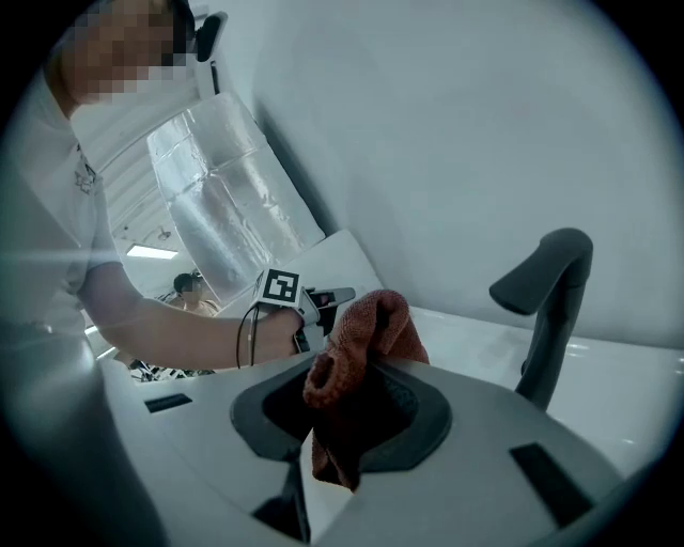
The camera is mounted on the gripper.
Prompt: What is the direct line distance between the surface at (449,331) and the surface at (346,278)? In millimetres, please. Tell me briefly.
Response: Around 276mm.

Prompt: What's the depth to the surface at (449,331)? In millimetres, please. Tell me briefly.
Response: Approximately 261mm.

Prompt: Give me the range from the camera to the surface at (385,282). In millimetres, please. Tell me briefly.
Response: Depth: 469mm.

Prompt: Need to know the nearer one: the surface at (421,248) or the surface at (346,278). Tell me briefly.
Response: It's the surface at (421,248).

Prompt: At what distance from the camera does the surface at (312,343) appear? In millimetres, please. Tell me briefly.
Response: That's 255mm.

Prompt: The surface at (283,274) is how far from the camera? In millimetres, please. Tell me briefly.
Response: Looks like 259mm.

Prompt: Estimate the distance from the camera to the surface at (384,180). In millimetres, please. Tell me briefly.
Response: It's 272mm away.

